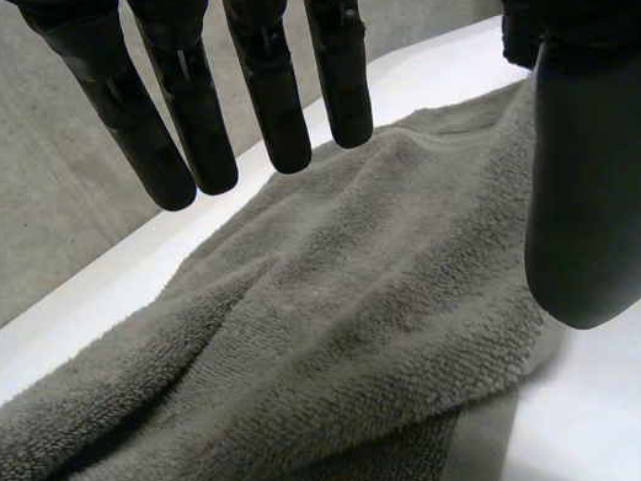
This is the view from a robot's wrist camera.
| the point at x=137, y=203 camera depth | 71.7 cm |
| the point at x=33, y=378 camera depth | 44.8 cm |
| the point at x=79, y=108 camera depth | 66.5 cm |
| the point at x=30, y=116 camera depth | 62.8 cm |
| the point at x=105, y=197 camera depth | 68.9 cm |
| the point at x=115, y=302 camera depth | 51.5 cm |
